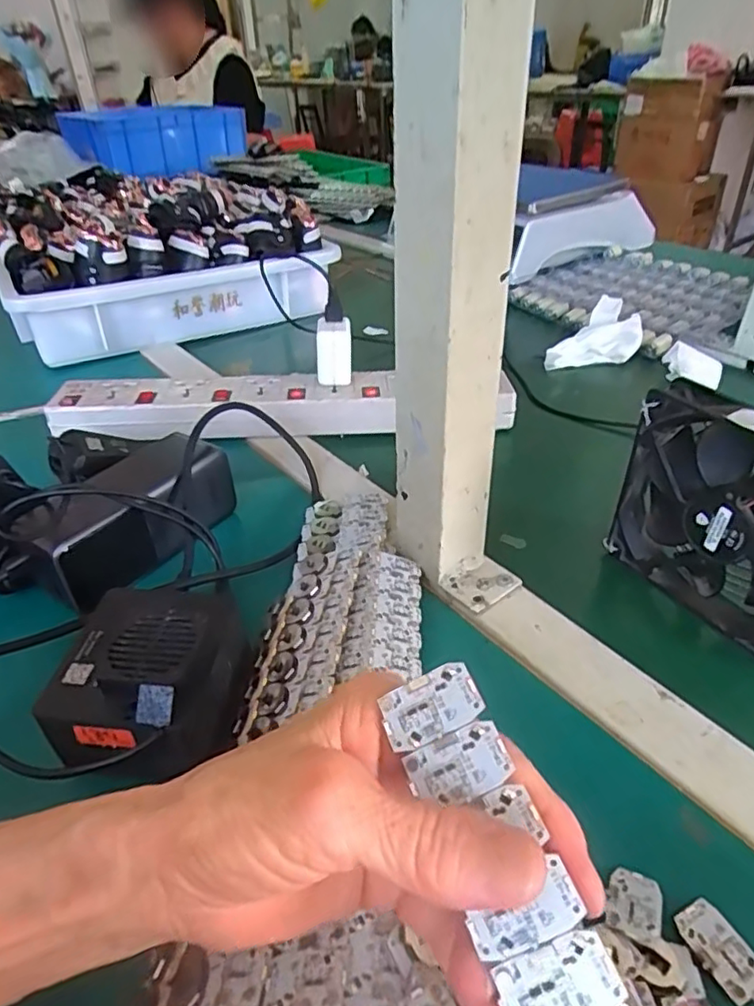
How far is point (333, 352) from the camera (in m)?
0.50
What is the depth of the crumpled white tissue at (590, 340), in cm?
62.2
